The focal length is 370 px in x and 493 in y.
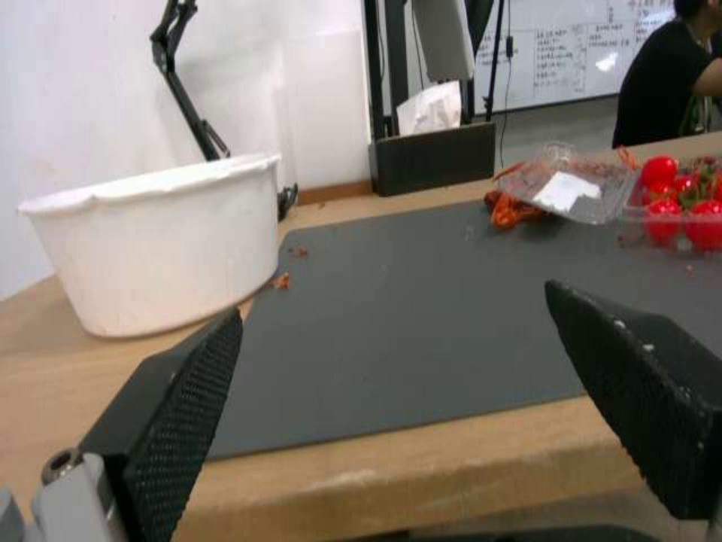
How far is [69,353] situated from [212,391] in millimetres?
310

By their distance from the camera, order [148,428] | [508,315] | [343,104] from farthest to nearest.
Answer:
[343,104] → [508,315] → [148,428]

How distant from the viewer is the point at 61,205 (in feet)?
0.866

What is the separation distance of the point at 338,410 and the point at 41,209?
0.256 meters

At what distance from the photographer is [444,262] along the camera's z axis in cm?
35.7

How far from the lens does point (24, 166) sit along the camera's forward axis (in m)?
0.726

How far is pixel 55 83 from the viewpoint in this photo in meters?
0.694

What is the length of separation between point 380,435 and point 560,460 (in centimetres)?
8.5

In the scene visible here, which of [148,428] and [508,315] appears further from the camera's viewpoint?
[508,315]

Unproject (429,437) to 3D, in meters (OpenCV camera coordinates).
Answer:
(0.034, 0.060, 0.182)

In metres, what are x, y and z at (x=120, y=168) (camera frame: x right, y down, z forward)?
(-0.493, -0.166, 0.740)

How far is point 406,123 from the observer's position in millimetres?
711

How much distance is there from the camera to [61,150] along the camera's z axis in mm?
723

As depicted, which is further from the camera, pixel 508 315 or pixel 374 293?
pixel 374 293

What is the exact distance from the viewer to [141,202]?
0.267 meters

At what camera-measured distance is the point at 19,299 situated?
452 mm

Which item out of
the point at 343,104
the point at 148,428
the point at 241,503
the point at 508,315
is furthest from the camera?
the point at 343,104

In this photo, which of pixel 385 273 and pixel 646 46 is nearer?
pixel 385 273

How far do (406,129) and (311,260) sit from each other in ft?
1.240

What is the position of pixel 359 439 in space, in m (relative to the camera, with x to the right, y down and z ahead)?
(-0.001, 0.063, 0.188)

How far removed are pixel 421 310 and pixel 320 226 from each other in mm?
296

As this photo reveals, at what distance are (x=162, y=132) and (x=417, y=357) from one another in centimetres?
70.7

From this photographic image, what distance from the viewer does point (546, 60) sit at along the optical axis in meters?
2.481
